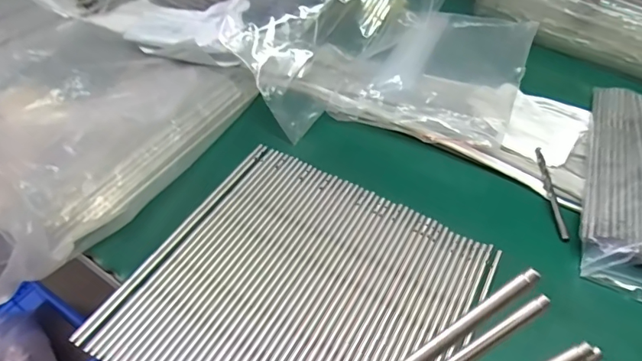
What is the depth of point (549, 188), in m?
0.47
